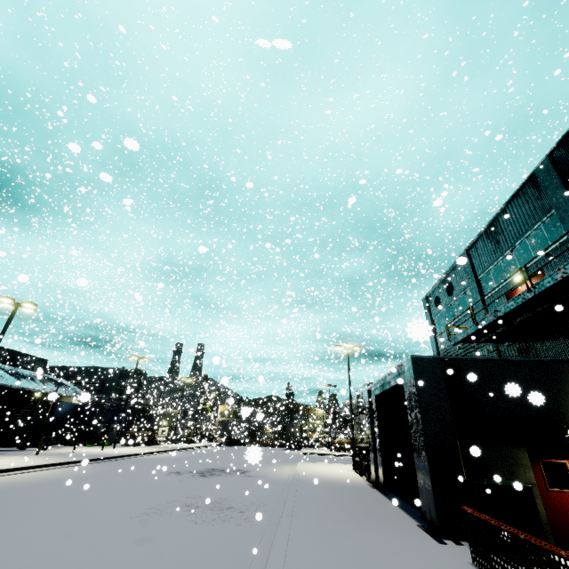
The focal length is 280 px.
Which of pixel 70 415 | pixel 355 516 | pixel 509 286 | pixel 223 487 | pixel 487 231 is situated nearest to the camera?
pixel 355 516

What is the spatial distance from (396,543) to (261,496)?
302 inches

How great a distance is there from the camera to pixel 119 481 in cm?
1491

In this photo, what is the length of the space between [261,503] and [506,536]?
9.30 meters

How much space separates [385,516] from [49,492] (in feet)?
43.8

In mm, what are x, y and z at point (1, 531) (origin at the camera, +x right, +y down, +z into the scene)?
(-7473, 6511, 7508)

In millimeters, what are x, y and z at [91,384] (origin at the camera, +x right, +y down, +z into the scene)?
(-28611, 14799, 42094)

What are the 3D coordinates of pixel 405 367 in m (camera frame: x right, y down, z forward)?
(4.44, 3.04, 10.41)

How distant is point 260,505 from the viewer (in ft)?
37.4

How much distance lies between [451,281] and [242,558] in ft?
76.7

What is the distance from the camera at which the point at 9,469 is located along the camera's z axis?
1549cm

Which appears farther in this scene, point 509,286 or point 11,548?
point 509,286

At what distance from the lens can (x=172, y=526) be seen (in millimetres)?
8445

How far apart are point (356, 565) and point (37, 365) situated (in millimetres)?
52194

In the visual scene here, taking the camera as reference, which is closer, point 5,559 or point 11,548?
point 5,559

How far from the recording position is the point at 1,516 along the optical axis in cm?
860

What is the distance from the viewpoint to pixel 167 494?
40.9 ft

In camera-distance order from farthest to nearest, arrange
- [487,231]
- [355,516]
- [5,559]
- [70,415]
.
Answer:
1. [70,415]
2. [487,231]
3. [355,516]
4. [5,559]

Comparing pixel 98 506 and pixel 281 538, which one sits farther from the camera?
pixel 98 506

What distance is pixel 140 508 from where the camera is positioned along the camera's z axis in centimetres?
1023

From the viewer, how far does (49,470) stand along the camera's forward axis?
17.1m

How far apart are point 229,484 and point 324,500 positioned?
21.9ft

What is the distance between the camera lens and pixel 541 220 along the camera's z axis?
47.3ft
